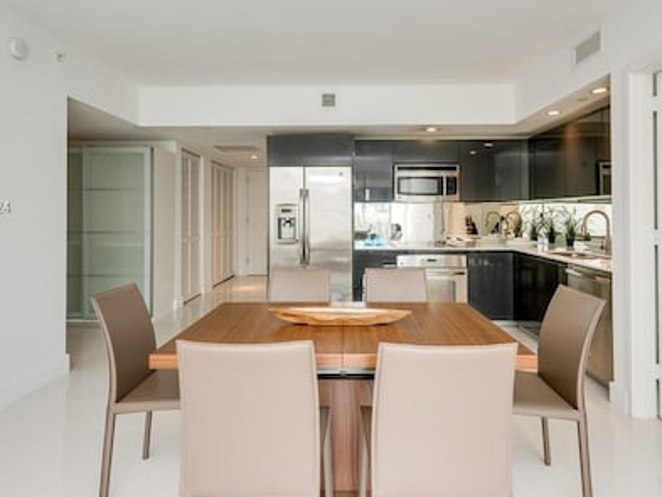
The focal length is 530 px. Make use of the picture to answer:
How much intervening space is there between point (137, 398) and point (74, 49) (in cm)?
305

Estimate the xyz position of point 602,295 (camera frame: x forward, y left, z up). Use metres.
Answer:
(3.61, -1.85, -0.31)

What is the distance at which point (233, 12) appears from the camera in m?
3.27

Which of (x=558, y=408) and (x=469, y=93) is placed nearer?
(x=558, y=408)

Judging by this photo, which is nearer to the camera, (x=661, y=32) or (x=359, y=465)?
(x=359, y=465)

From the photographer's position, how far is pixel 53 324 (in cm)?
393

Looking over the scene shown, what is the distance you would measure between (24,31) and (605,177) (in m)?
4.28

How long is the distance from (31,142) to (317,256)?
2995 millimetres

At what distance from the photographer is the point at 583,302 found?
2.29m

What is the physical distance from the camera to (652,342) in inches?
126

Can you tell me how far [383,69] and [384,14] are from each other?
4.26ft

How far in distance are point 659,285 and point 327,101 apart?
3.26 meters

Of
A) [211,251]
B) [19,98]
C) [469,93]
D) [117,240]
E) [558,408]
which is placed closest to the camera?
[558,408]

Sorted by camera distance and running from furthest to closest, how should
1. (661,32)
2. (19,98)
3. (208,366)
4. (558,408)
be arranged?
(19,98), (661,32), (558,408), (208,366)

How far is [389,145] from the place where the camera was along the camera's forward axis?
5.91m

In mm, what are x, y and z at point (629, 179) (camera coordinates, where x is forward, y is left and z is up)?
(3159, -1807, 422)

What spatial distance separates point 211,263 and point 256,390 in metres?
7.07

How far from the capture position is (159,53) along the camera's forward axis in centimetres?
414

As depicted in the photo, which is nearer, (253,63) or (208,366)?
(208,366)

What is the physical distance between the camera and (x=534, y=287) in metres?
4.98

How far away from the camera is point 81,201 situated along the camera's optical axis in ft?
20.1

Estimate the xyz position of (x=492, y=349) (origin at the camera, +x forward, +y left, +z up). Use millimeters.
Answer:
(1567, -473, -292)

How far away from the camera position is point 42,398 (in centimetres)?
361
